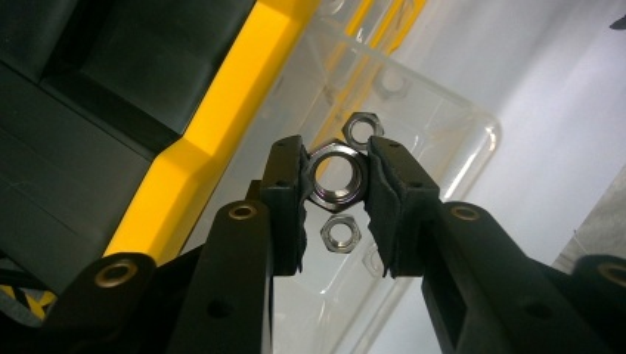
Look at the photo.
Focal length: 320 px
Along the viewing direction, how far away is the surface at (78, 266)?
Roughly 106 mm
For the surface at (247, 112) and the surface at (516, 220), whose distance to the camera is larger?
The surface at (516, 220)
How far is it from the surface at (78, 266) over to the surface at (588, 68)?
Roughly 489 mm
I'd like the distance from the camera to the surface at (588, 68).
Roughly 358 mm
Looking at this photo, is the surface at (124, 179) or the surface at (514, 50) farther from where the picture was taken?
The surface at (514, 50)
Where along the depth axis is the surface at (225, 42), counting from the camera?
Roughly 105 mm
